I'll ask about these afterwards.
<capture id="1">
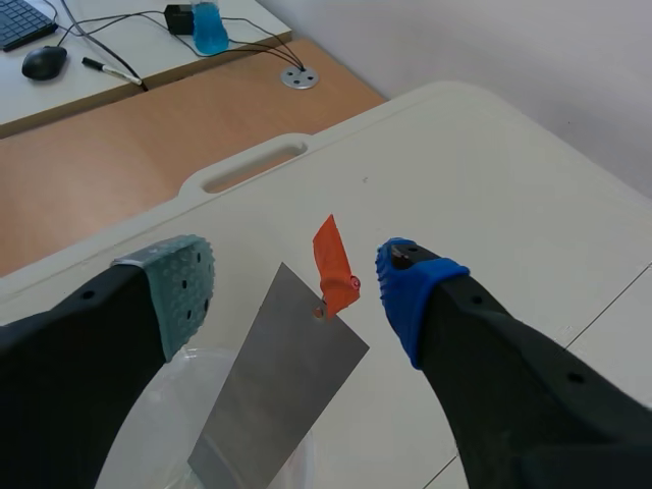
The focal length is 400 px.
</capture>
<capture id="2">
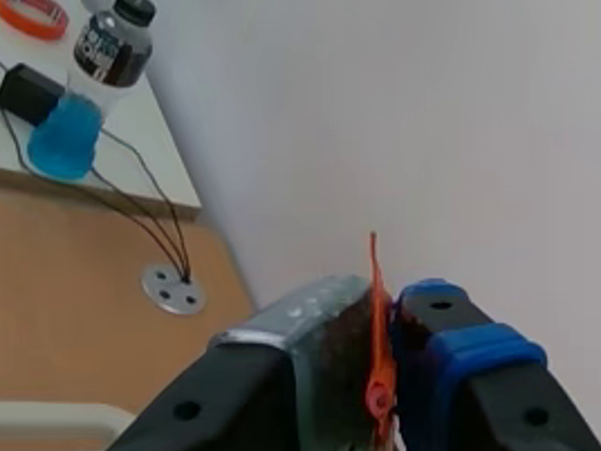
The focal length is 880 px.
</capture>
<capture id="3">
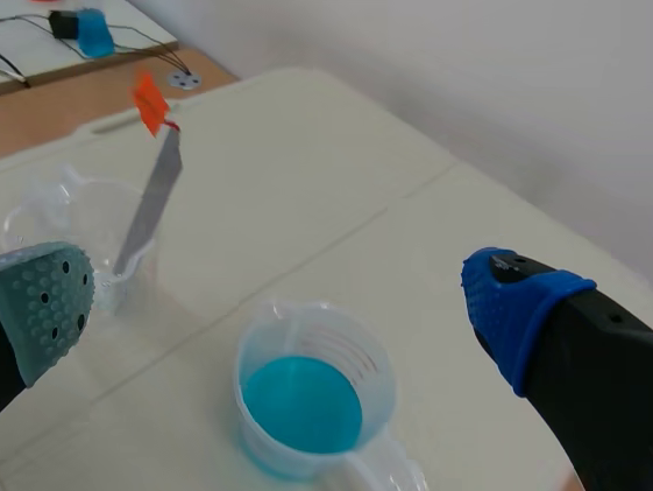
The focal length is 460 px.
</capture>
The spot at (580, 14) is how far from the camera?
approx. 0.517 m

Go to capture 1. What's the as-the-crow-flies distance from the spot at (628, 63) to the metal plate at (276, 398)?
approx. 0.513 m

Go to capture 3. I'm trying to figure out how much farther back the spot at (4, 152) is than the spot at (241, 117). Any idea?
approx. 0.201 m

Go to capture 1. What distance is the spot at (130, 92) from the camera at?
approx. 0.729 m

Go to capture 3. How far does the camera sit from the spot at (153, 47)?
approx. 0.993 m

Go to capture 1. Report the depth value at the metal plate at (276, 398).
approx. 0.158 m

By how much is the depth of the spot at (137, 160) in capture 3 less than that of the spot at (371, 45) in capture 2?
0.488 m

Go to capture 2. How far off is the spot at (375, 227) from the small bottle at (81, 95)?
approx. 0.349 m

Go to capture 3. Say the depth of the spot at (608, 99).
approx. 0.539 m

